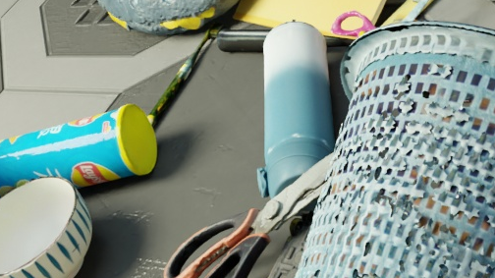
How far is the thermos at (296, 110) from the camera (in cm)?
82.4
